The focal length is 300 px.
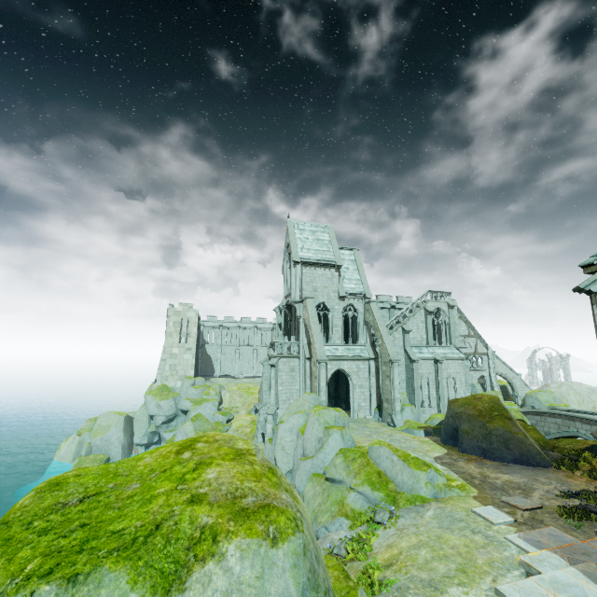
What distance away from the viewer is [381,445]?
51.4ft

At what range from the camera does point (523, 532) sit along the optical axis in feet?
33.4

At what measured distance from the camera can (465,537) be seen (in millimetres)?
10016

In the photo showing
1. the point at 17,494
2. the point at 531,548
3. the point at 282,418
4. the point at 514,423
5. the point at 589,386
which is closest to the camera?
the point at 531,548

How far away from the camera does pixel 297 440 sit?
2102 centimetres

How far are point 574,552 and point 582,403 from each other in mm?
67347

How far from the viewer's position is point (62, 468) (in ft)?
122

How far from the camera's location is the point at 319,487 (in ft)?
54.6

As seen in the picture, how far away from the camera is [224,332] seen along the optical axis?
63219mm

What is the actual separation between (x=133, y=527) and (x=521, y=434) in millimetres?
22898

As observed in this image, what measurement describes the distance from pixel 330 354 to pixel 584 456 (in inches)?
725

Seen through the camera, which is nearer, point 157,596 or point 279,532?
point 157,596

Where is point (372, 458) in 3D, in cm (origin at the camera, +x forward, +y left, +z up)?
(1584, -393, -849)

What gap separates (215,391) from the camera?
45.1 meters

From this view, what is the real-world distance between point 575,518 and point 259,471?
15.2 meters

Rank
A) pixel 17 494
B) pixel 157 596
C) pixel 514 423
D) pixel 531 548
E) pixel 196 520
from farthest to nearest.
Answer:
pixel 17 494
pixel 514 423
pixel 531 548
pixel 196 520
pixel 157 596

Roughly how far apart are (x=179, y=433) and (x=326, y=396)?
15675 mm

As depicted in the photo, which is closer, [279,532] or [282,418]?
[279,532]

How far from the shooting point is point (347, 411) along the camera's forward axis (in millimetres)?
32438

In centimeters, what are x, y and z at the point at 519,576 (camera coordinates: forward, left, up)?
(825, -610, -770)

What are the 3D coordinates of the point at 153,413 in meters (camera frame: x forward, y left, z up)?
(42.50, 20.65, -16.40)

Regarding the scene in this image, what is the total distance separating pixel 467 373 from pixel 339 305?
16976 mm
